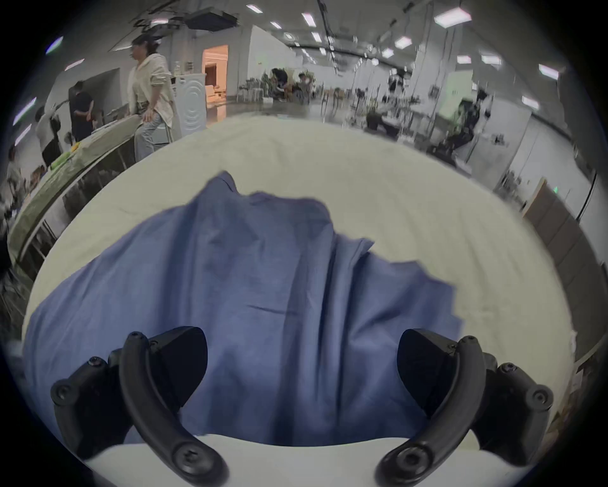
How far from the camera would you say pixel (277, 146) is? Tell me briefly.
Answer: Roughly 13.3in from the viewpoint.
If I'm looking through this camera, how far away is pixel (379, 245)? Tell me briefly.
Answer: Roughly 6.9in from the viewpoint.
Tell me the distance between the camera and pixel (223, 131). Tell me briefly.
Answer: 16.3in from the camera.
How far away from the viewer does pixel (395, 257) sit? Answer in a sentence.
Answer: I'd say 6.6in.
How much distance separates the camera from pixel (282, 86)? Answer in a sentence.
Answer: It's 173.3in away.
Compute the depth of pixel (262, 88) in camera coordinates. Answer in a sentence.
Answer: I'd say 171.7in.
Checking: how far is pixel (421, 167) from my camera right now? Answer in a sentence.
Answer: Pixel (421, 167) sits about 16.8in away.
